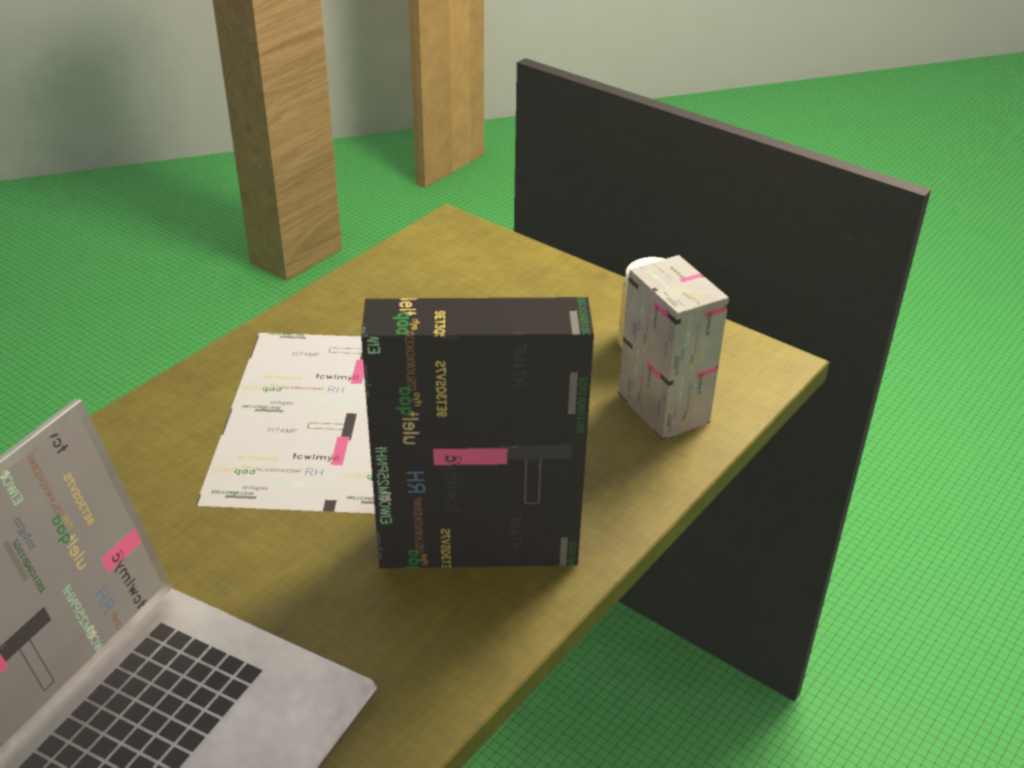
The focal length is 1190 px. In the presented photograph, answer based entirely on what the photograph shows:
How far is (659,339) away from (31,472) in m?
0.61

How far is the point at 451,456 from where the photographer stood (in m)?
1.05

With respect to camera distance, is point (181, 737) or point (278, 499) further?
point (278, 499)

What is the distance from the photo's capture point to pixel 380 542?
1.11 metres

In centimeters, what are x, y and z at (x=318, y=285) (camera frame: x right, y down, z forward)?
(-24.5, -12.5, 151.1)

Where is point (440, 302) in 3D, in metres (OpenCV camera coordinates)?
(-0.060, -0.068, 1.003)

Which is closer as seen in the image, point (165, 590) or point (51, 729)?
point (51, 729)

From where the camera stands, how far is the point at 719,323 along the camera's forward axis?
122.0cm

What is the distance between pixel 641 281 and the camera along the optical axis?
1228 millimetres

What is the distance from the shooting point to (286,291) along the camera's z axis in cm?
295.3

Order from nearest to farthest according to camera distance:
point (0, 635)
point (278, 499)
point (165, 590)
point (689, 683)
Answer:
point (0, 635)
point (165, 590)
point (278, 499)
point (689, 683)

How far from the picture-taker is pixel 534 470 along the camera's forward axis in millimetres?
1060

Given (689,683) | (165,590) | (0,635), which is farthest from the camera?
(689,683)

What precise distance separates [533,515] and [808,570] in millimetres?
875

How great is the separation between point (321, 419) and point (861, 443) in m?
0.78

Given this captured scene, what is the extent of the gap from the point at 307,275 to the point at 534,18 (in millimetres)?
1151

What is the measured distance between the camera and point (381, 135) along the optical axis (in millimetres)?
3628

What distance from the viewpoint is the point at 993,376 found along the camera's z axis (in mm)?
2721

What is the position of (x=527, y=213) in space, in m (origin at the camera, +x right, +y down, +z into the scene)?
(0.024, -0.262, 1.836)

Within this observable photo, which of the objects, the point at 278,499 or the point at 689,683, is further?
the point at 689,683

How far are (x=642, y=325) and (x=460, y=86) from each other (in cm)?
221.7

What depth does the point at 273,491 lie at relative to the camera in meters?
1.21

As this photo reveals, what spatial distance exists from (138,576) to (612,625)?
1.22 m
